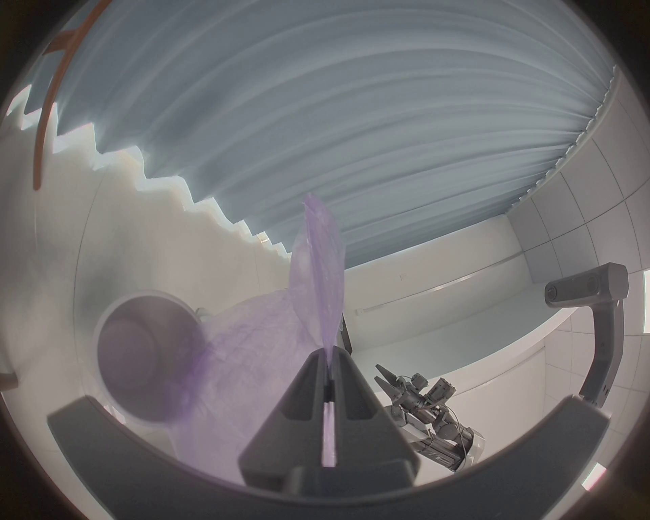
From where this photo was taken, how far away is the surface at column 227, row 176? In inches, please. A rough figure will do. Answer in JSON.

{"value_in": 22}

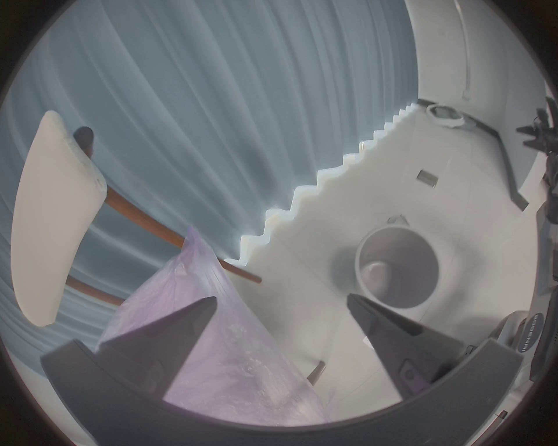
From where this photo was taken, how far away is the surface at column 258, row 144? In inches, please. A rough figure will do. Answer in JSON.

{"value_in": 19}

